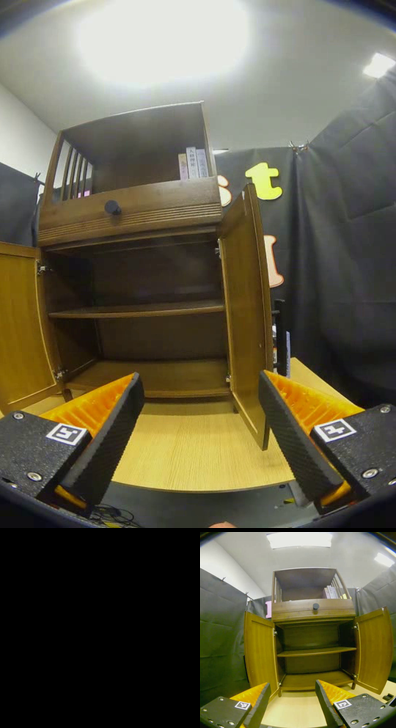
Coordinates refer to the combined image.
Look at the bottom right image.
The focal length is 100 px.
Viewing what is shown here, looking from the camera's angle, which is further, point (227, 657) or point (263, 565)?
point (263, 565)

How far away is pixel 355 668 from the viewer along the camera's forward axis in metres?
0.547

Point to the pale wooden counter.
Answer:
[293,710]

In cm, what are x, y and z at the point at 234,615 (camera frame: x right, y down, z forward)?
(-99.2, -28.0, 128.8)

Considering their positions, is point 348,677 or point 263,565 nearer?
point 348,677

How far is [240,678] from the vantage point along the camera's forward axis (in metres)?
1.047

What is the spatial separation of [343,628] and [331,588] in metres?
0.492

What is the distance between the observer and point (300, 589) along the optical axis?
3.729 feet

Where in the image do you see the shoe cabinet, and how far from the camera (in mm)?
(312, 611), 651 mm

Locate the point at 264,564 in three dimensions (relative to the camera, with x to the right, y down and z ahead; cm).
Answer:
(-91.8, -220.4, 207.2)

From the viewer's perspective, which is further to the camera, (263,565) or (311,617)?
(263,565)

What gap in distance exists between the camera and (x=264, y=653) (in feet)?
1.704

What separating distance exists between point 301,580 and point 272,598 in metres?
0.521

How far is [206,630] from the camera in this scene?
0.739 meters

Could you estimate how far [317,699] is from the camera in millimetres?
489

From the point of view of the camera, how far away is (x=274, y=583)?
810 millimetres

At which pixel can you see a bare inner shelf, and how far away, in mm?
[315,652], 630 mm

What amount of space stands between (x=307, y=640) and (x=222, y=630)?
3.581ft

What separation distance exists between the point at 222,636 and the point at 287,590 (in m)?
1.085

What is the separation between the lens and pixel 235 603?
1319mm
